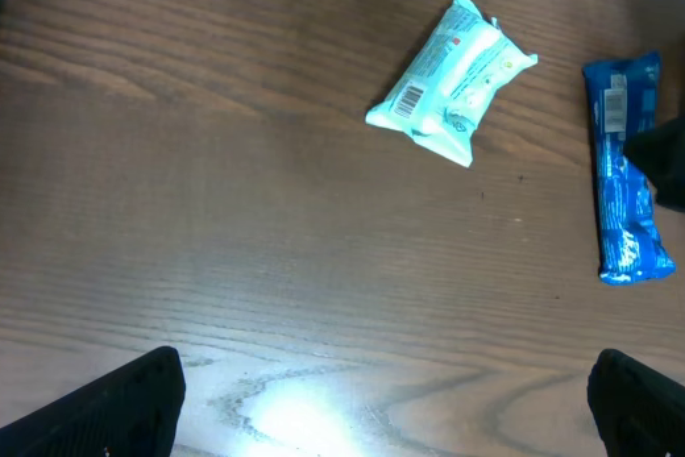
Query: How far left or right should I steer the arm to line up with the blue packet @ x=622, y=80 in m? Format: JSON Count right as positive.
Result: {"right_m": 0.198}
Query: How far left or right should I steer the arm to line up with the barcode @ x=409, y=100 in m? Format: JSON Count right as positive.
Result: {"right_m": 0.018}
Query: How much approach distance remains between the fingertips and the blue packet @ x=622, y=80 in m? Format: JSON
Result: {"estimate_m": 0.298}
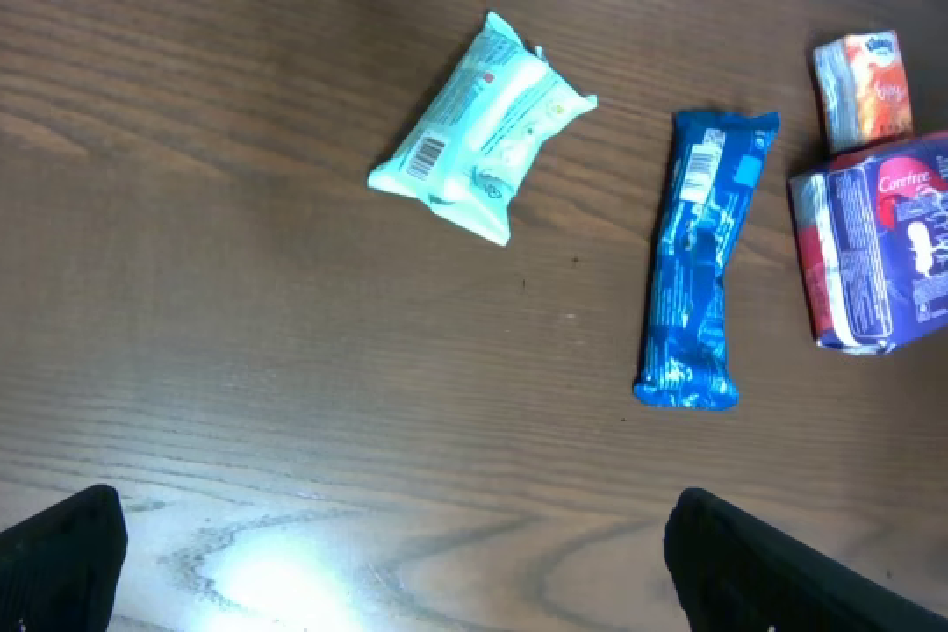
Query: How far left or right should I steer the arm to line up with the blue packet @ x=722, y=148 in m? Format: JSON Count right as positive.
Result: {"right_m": 0.205}
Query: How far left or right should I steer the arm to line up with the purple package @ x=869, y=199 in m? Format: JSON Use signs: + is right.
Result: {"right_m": 0.293}
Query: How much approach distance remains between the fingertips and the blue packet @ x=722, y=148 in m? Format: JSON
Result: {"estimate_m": 0.292}
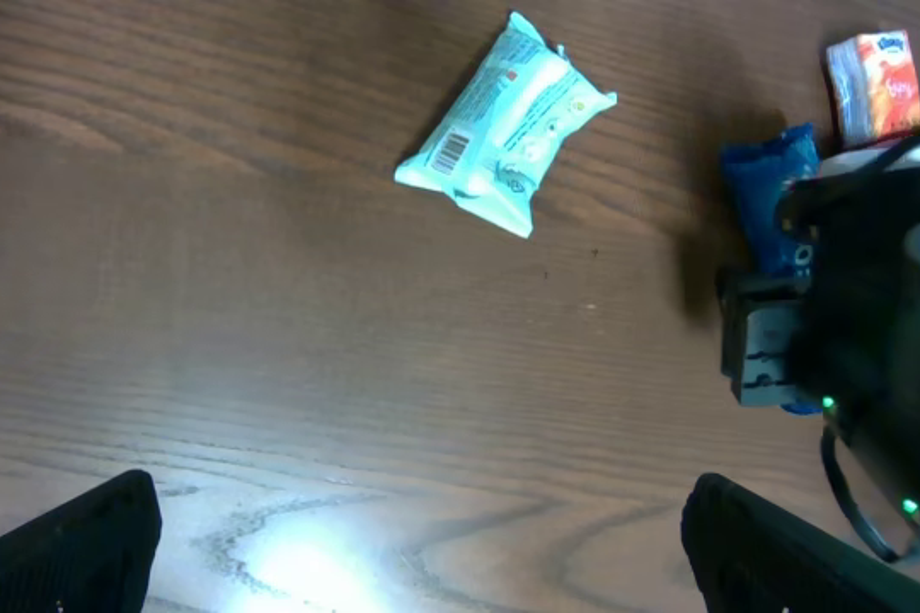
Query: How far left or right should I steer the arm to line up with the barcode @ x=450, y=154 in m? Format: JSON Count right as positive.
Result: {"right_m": 0.018}
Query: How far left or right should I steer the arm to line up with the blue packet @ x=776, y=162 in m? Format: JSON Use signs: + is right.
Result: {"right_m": 0.230}
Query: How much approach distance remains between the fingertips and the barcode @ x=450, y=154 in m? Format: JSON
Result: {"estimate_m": 0.246}
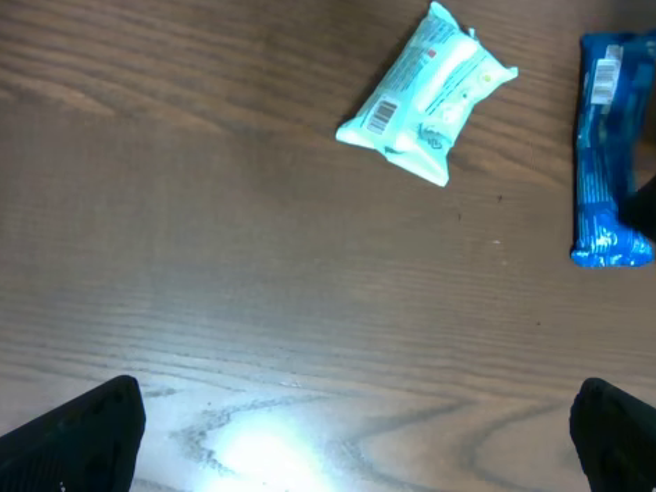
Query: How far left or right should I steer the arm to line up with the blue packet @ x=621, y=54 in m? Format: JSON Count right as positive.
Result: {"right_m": 0.212}
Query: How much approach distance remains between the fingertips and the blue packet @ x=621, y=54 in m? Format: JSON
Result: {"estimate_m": 0.315}
